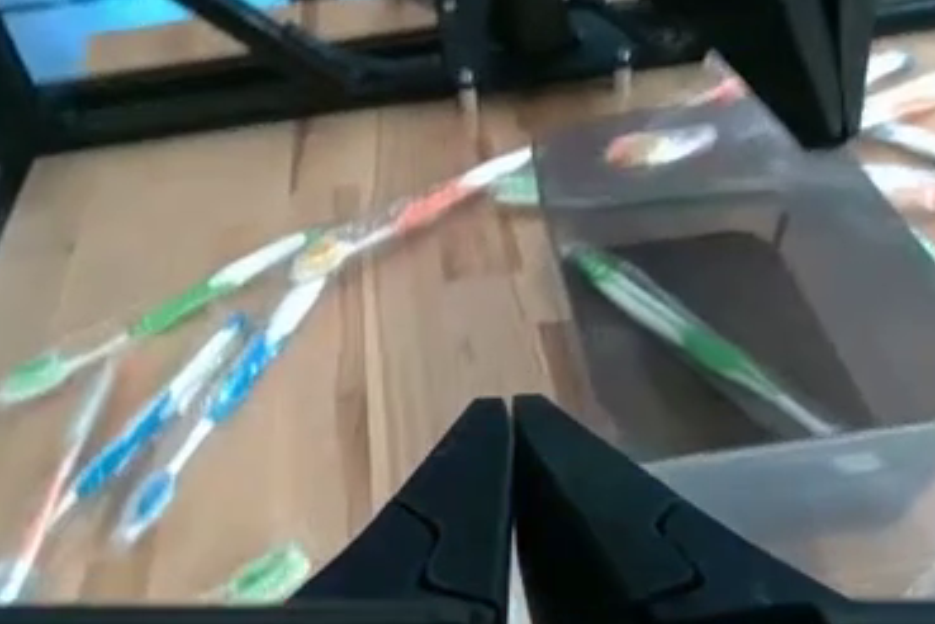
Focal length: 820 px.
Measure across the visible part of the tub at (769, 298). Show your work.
True size ≈ 15.8 cm
Edges: (565, 298), (921, 245)
Size in the image = sqrt((921 - 565)^2 + (298 - 245)^2) = 360 px
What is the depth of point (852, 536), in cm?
31.2
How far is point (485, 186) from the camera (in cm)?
48.3
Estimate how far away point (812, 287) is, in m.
0.40
